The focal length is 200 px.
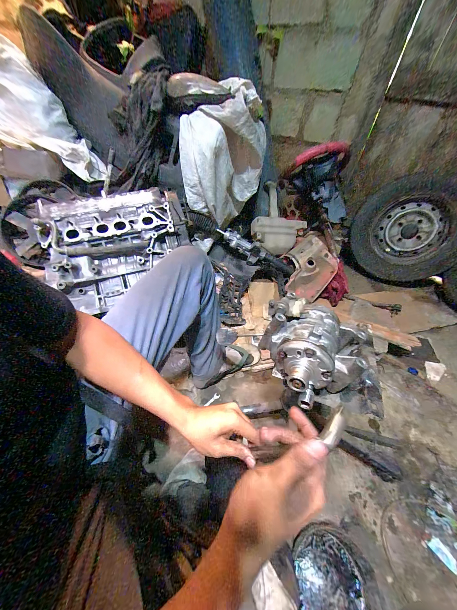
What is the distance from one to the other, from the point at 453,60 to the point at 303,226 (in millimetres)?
761

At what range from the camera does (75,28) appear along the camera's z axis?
922mm

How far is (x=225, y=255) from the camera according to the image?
111.7 cm

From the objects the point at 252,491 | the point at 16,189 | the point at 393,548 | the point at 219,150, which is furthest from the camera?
the point at 16,189

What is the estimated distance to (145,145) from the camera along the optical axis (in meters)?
0.945

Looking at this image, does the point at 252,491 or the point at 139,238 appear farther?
the point at 139,238

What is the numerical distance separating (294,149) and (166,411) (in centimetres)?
117.6

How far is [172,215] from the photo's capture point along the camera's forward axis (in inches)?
30.63

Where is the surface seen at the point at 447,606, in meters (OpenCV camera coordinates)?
(0.473, 0.649, 0.440)

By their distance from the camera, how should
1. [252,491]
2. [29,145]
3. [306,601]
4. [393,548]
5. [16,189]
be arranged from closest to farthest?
1. [252,491]
2. [306,601]
3. [393,548]
4. [29,145]
5. [16,189]

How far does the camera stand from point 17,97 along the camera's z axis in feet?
3.026

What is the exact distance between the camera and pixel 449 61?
0.796 meters

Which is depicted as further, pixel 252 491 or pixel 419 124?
pixel 419 124

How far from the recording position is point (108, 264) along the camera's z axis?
2.478 ft

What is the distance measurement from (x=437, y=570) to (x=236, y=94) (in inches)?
56.87

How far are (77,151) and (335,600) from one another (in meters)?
1.806

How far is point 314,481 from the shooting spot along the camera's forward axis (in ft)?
0.624

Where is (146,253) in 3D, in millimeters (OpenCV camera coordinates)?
(-305, -191, 757)

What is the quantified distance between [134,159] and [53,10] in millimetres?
694

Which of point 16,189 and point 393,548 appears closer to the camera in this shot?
point 393,548

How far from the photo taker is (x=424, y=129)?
3.106ft

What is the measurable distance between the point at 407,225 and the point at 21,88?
195.7 centimetres

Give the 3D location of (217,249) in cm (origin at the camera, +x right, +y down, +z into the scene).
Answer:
(-6.2, -29.9, 111.2)
